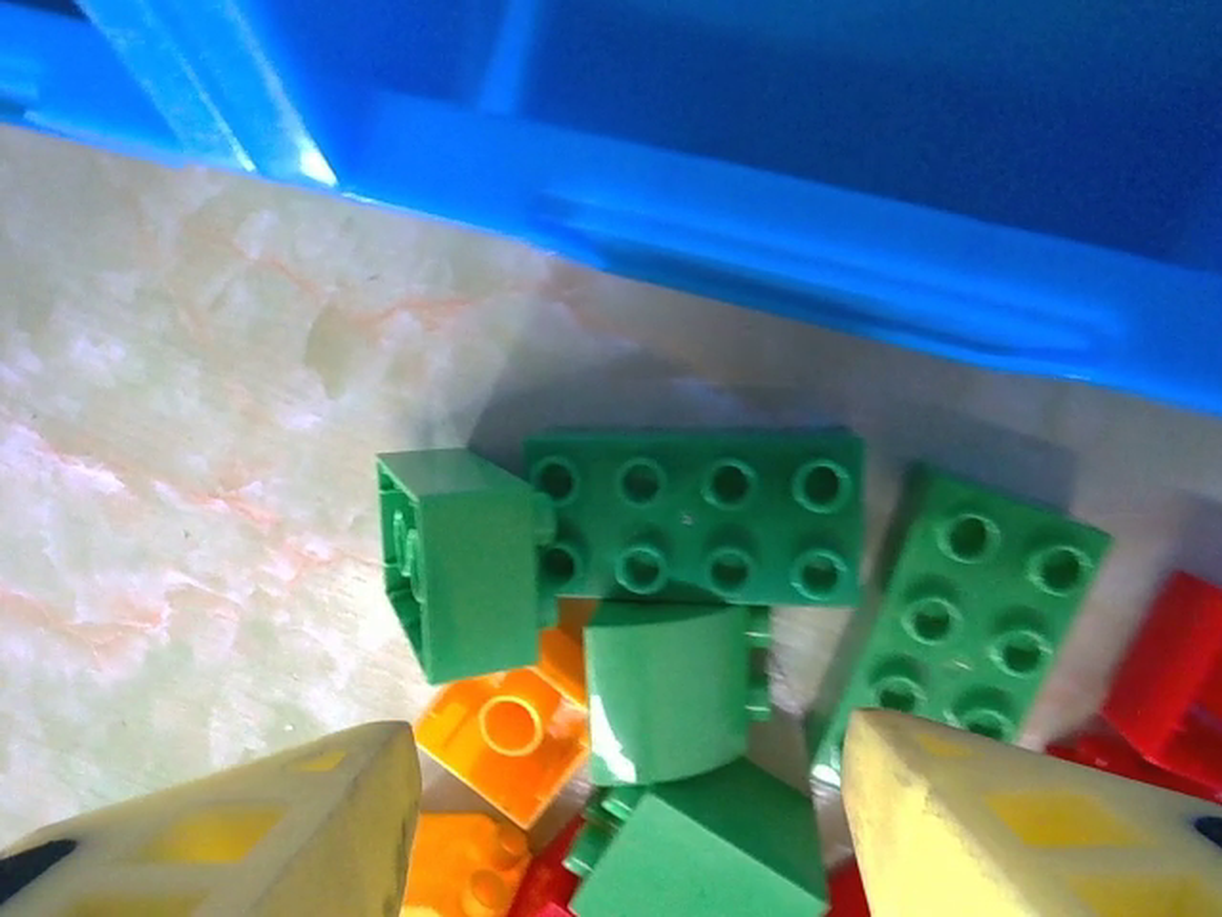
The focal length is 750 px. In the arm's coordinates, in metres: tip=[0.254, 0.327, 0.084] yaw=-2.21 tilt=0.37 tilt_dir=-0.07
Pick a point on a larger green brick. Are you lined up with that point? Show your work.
Larger green brick: at (722, 841)
Where the gripper would land: (676, 633)
Error right in the picture ≈ 0.009 m
Error up in the picture ≈ -0.038 m
Picture right, in the arm's axes = (cos(yaw), sin(yaw)) = (cos(-2.21), sin(-2.21)) = (-0.597, -0.803)
Picture up, in the arm's axes = (-sin(yaw), cos(yaw)) = (0.803, -0.597)
Move = error right · picture right + error up · picture up = 0.009 · (-0.597, -0.803) + (-0.038) · (0.803, -0.597) = (-0.036, 0.015) m
Target = tip + move = (0.254, 0.327) + (-0.036, 0.015) = (0.218, 0.342) m
Length of the move = √((-0.036)² + 0.015²) = 0.039 m
Lined up (within 0.02 m)? 0.039 ≥ 0.02, so no
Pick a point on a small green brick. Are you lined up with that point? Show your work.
Small green brick: at (464, 524)
Where the gripper would land: (676, 633)
Error right in the picture ≈ -0.030 m
Error up in the picture ≈ 0.024 m
Picture right, in the arm's axes = (cos(yaw), sin(yaw)) = (cos(-2.21), sin(-2.21)) = (-0.597, -0.803)
Picture up, in the arm's axes = (-sin(yaw), cos(yaw)) = (0.803, -0.597)
Move = error right · picture right + error up · picture up = -0.030 · (-0.597, -0.803) + 0.024 · (0.803, -0.597) = (0.037, 0.010) m
Target = tip + move = (0.254, 0.327) + (0.037, 0.010) = (0.291, 0.337) m
Length of the move = √(0.037² + 0.010²) = 0.038 m
Lined up (within 0.02 m)? 0.038 ≥ 0.02, so no
